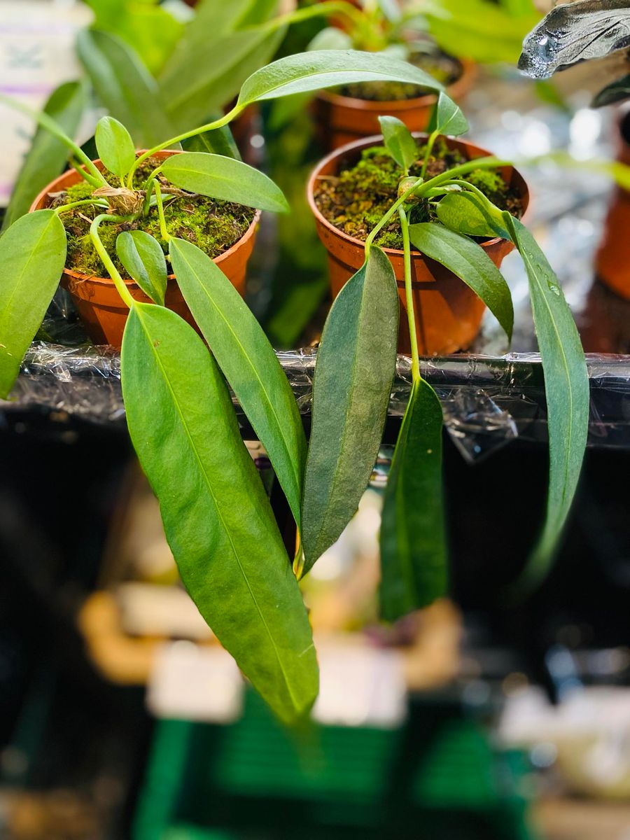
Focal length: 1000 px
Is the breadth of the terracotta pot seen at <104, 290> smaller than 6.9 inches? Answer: yes
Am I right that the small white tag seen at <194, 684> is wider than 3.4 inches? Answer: no
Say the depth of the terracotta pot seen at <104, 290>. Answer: 14.6 inches
